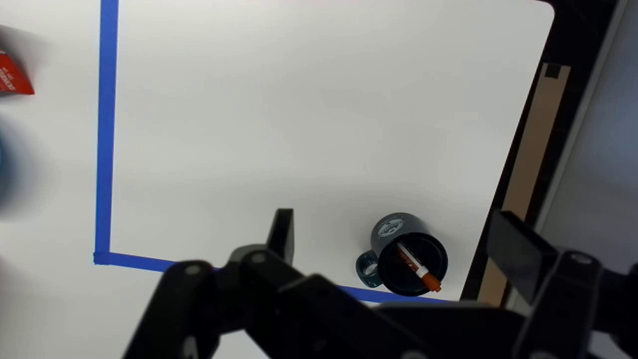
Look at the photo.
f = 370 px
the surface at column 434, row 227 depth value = 0.611 m.
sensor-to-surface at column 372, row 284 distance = 0.553 m.
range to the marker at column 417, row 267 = 0.537 m.
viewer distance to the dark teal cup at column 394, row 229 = 0.544 m.
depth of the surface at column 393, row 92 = 0.544 m.
